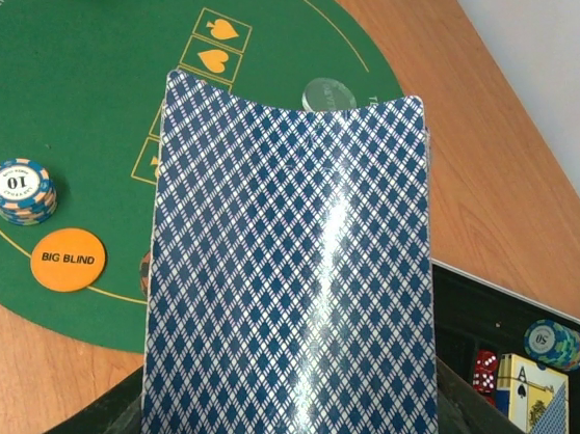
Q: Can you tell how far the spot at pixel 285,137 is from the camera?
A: Roughly 3.5 inches from the viewpoint.
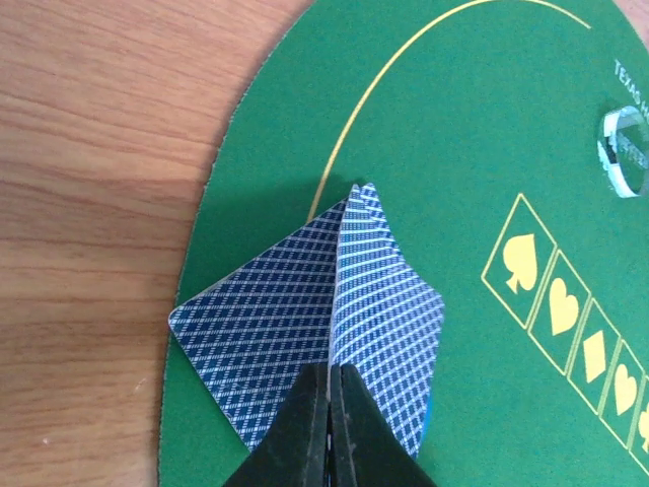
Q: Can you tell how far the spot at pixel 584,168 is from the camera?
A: Roughly 9.4 inches from the viewpoint.
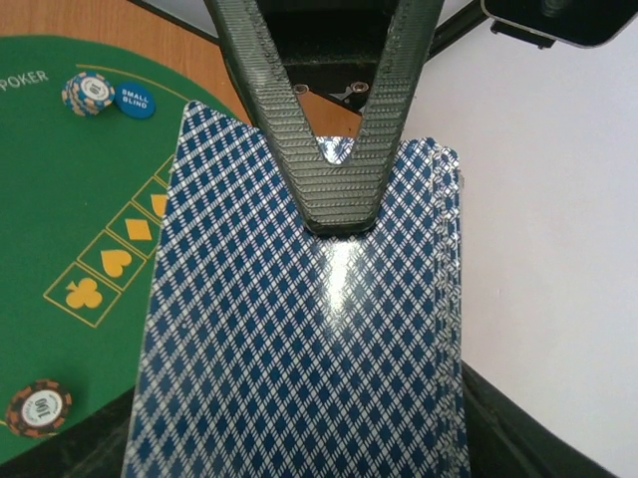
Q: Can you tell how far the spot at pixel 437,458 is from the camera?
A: Roughly 2.7 inches from the viewpoint.
